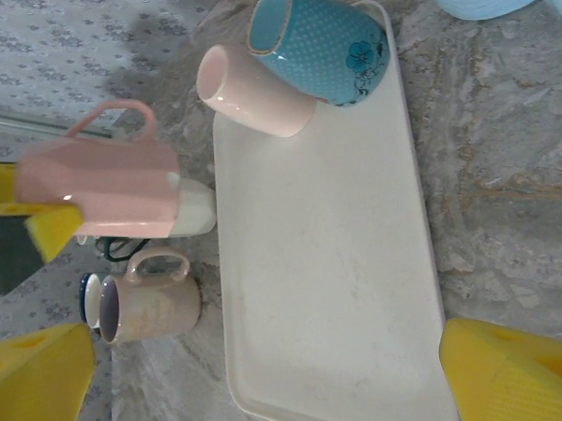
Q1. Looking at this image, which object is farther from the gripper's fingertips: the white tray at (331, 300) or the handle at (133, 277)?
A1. the handle

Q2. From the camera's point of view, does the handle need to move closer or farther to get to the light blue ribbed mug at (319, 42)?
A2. closer

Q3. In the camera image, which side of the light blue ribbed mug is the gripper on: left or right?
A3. left

